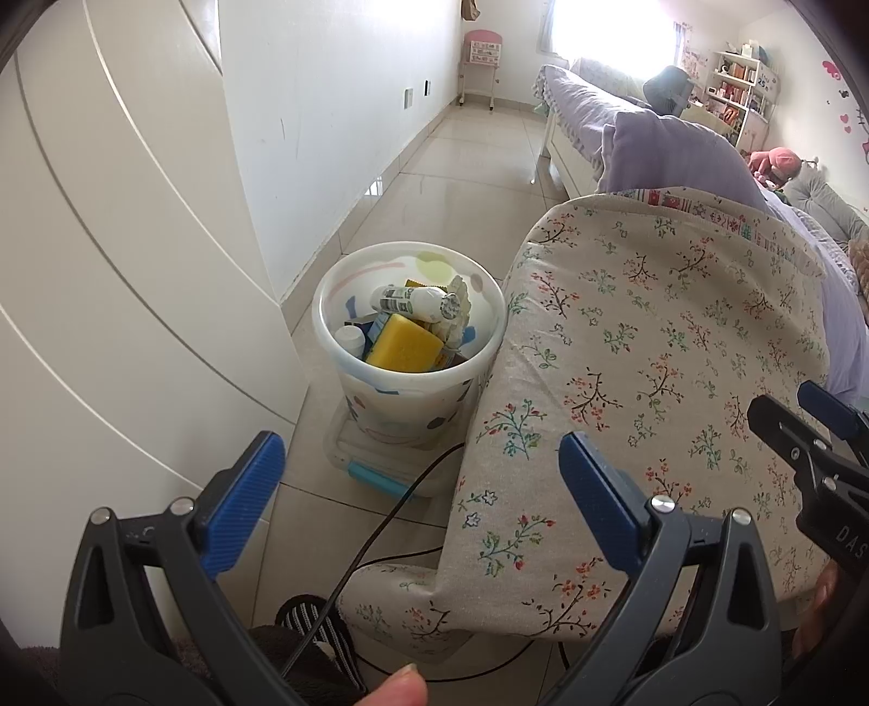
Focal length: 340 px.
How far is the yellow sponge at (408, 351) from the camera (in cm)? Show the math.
Actual size ≈ 6.3 cm
Edges: (378, 335), (433, 365)
Size in pixels = √((433 − 378)² + (365 − 335)²) = 63 px
Distance = focal length × actual size / size in pixels = 340 × 6.3 / 63 = 34.0 cm
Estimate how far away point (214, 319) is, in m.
0.289
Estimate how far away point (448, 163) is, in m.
1.331
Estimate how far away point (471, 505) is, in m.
0.192
